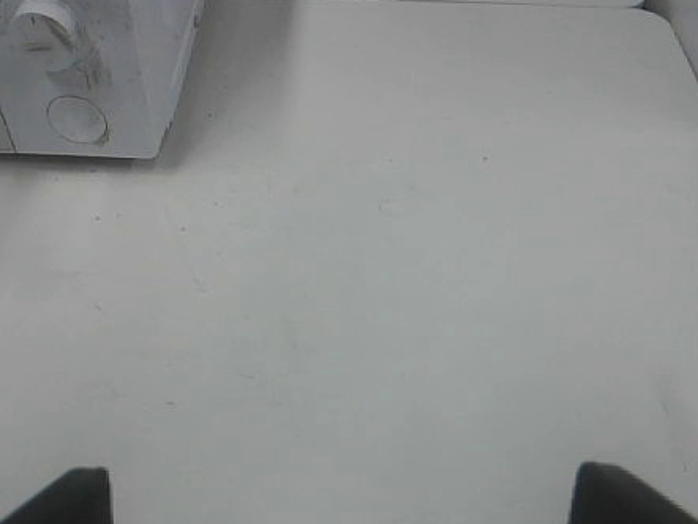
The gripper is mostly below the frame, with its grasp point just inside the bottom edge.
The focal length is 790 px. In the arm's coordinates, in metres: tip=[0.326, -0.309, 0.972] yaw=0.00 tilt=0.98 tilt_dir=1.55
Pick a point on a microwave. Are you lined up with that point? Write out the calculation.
Microwave: pixel (144, 48)
Going straight down, the gripper lands: below the picture
Offset right in the picture ≈ -0.102 m
Offset up in the picture ≈ 0.359 m
Picture right, in the arm's axes = (cos(yaw), sin(yaw)) = (cos(0.00), sin(0.00)) = (1.000, 0.000)
Picture up, in the arm's axes = (-sin(yaw), cos(yaw)) = (0.000, 1.000)
Move = offset right × picture right + offset up × picture up = -0.102 × (1.000, 0.000) + 0.359 × (0.000, 1.000) = (-0.102, 0.359) m
Goal = tip + move = (0.326, -0.309) + (-0.102, 0.359) = (0.224, 0.050) m
Distance to move = √((-0.102)² + 0.359²) = 0.373 m
Lined up (within 0.02 m)? 0.373 ≥ 0.02, so no
